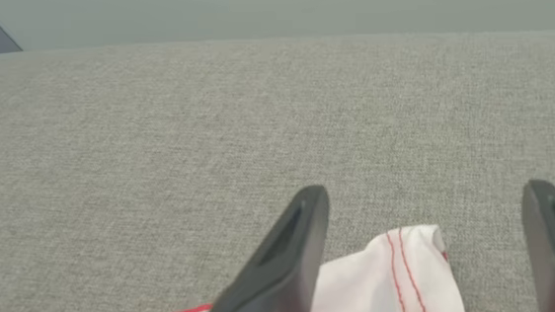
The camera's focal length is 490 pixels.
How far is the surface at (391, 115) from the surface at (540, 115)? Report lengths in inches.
2.6
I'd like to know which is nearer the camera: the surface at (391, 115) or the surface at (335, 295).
surface at (335, 295)
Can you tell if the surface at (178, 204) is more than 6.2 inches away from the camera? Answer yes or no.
Yes
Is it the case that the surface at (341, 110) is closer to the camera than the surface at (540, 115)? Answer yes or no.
No
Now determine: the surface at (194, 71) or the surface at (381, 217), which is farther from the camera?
surface at (194, 71)
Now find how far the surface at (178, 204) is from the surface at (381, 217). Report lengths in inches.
3.5
